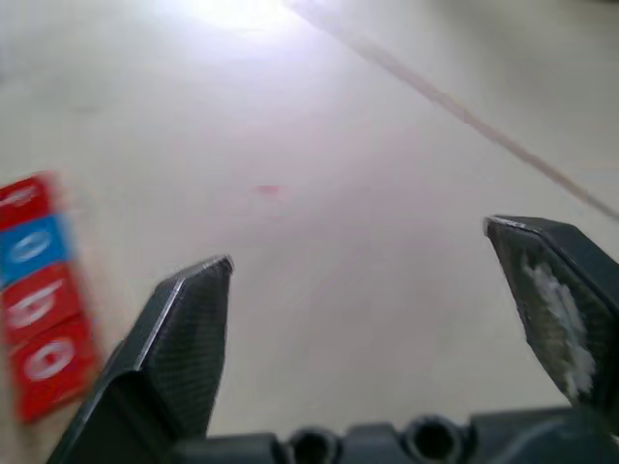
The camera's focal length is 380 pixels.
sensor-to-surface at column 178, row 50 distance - 24 centimeters
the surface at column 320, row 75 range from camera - 24 centimeters
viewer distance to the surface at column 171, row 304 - 7 centimeters
